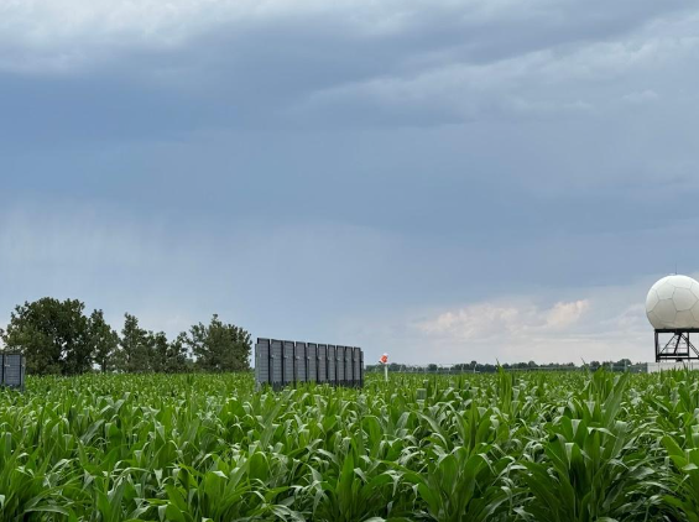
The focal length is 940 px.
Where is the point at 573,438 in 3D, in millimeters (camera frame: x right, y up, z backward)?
(1660, -1314, -6996)

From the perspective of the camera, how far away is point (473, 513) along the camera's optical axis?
22.3 feet

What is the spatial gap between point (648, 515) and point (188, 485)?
3.56 meters

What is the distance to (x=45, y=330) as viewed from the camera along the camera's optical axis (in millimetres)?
78297

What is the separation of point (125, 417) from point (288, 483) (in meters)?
3.41

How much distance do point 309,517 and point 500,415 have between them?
2148 millimetres

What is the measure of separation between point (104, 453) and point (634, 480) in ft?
17.1

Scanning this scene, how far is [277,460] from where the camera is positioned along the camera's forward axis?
7.80 meters

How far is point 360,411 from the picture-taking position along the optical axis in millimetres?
11363

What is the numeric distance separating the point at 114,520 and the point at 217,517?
0.82 meters

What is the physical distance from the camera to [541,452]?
8.03 metres

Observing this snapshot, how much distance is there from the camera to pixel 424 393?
12336 mm

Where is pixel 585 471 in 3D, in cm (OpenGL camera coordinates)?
(169, -151, -676)

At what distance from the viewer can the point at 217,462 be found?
7.42m

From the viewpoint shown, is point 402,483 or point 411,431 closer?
point 402,483

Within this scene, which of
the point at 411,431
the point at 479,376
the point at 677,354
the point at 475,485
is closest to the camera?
the point at 475,485

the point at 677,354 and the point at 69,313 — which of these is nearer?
the point at 677,354

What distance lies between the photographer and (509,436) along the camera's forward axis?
8.21 metres

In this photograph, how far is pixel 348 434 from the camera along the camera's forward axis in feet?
29.5

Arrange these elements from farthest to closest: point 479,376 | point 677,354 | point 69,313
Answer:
point 69,313 > point 677,354 > point 479,376

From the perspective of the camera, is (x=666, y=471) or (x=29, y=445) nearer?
(x=666, y=471)

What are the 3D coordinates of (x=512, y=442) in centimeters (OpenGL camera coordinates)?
(139, -154, -803)

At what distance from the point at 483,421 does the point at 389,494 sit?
1.26 meters
